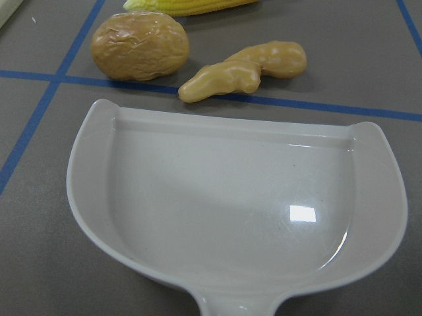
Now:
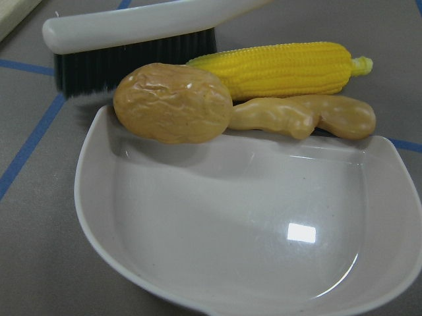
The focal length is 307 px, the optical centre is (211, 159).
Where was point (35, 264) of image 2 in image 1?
[36, 257]
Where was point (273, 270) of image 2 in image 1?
[261, 241]
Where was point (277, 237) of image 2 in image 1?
[262, 211]
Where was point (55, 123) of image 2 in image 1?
[42, 124]
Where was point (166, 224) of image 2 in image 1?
[157, 208]
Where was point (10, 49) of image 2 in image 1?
out of view
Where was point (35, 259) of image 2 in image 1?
[36, 252]
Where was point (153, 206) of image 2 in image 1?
[143, 193]
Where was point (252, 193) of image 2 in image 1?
[237, 172]
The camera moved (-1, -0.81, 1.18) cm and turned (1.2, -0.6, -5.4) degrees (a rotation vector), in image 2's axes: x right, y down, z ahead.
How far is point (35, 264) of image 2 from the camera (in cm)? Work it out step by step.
In image 1: (36, 257)
Lens distortion: small
Corrected for the turn = (36, 257) rotated by (-1.2, 0.6, 5.4) degrees = (30, 247)
Disparity in y = 247 − 264 = -17 px
Pixels from centre = 247 − 159 = 88 px
Depth = (focal length × move down − pixels from centre × move ahead) ÷ disparity = (307 × (-0.81) − 88 × 1.18) ÷ (-17) = (-248.67 − 103.84) ÷ (-17) = -352.51 ÷ (-17) = 20.7 cm
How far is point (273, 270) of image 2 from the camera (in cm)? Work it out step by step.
In image 1: (261, 241)
Lens distortion: small
Corrected for the turn = (261, 241) rotated by (-1.2, 0.6, 5.4) degrees = (256, 253)
Disparity in x = 256 − 273 = -17 px
Pixels from centre = 256 − 211 = 45 px
Depth = (focal length × move right − pixels from centre × move ahead) ÷ disparity = (307 × (-1) − 45 × 1.18) ÷ (-17) = (-307 − 53.1) ÷ (-17) = -360.1 ÷ (-17) = 21.2 cm
